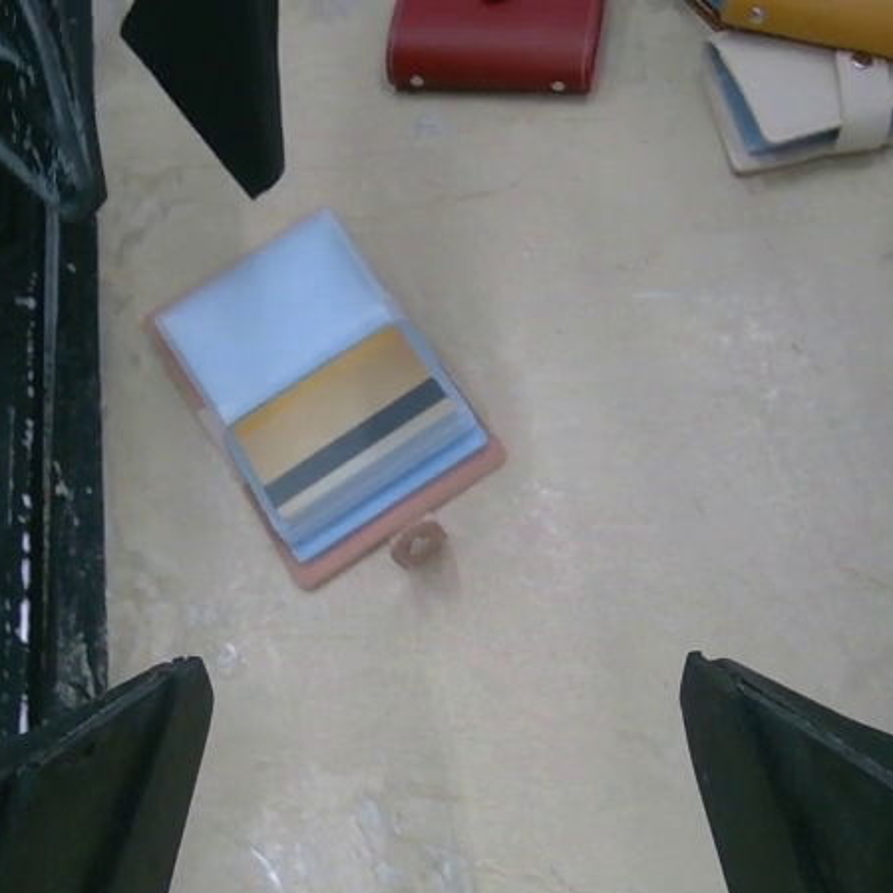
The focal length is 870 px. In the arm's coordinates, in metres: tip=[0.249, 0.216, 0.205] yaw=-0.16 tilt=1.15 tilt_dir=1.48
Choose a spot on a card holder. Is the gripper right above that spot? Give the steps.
Card holder: at (808, 100)
Going straight down, the gripper lands at: (527, 785)
Offset right in the picture ≈ 0.141 m
Offset up in the picture ≈ 0.284 m
Picture right, in the arm's axes = (cos(yaw), sin(yaw)) = (cos(-0.16), sin(-0.16)) = (0.987, -0.159)
Picture up, in the arm's axes = (-sin(yaw), cos(yaw)) = (0.159, 0.987)
Move = offset right × picture right + offset up × picture up = 0.141 × (0.987, -0.159) + 0.284 × (0.159, 0.987) = (0.184, 0.258) m
Target = tip + move = (0.249, 0.216) + (0.184, 0.258) = (0.433, 0.474) m
Length of the move = √(0.184² + 0.258²) = 0.317 m
Lined up (within 0.02 m)? 0.317 ≥ 0.02, so no
